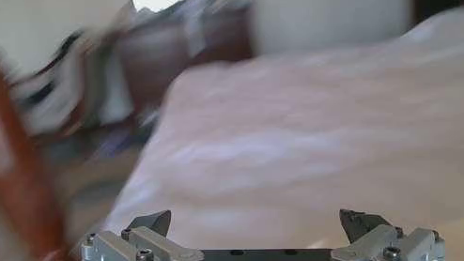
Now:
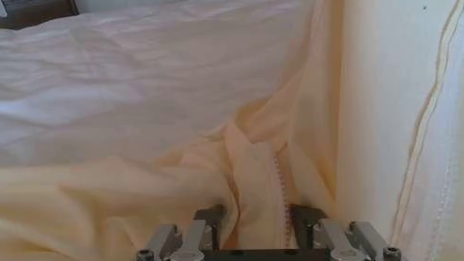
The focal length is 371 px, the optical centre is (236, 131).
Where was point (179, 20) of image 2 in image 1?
[397, 65]
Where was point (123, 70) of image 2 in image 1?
[390, 115]
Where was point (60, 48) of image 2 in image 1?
[296, 89]
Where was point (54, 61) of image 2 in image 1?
[301, 101]
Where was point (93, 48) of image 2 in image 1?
[331, 90]
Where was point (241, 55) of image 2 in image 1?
out of view
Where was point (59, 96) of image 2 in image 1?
[348, 136]
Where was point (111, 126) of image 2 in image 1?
[431, 170]
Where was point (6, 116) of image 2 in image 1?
[309, 151]
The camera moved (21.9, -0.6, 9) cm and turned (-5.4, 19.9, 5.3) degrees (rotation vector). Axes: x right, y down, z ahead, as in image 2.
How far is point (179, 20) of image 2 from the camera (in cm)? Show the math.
Match in image 1: (397, 65)
Lens distortion: small
With the camera's turn undone = (397, 65) rotated by (5.4, -19.9, -5.3) degrees = (253, 27)
Disparity in x = 253 − 179 = 74 px
Pixels from centre = 253 − 236 = 17 px
Depth = (focal length × move right − pixels from centre × move ahead) / disparity = (371 × 21.9 − 17 × 9) / 74 = (8124.9 − 153) / 74 = 7971.9 / 74 = 107.7 cm
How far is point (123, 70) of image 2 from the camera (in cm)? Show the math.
Match in image 1: (390, 115)
Lens distortion: small
With the camera's turn undone = (390, 115) rotated by (5.4, -19.9, -5.3) degrees = (250, 74)
Disparity in x = 250 − 123 = 127 px
Pixels from centre = 250 − 236 = 14 px
Depth = (focal length × move right − pixels from centre × move ahead) / disparity = (371 × 21.9 − 14 × 9) / 127 = (8124.9 − 126) / 127 = 7998.9 / 127 = 63.0 cm
